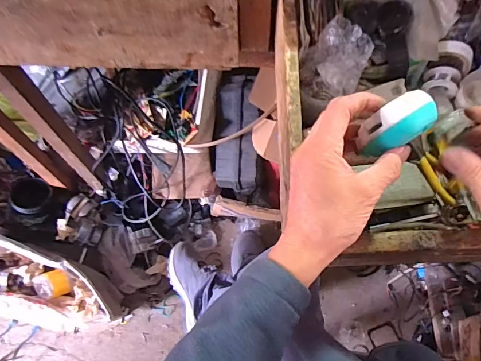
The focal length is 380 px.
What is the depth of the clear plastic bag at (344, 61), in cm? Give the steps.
Edges: (359, 26), (328, 94)
True size ≈ 8.8 cm
Size in pixels = √((359 - 328)² + (94 - 26)²) = 75 px
Distance from the camera = focal length × true size / size in pixels = 380 × 8.8 / 75 = 44.6 cm
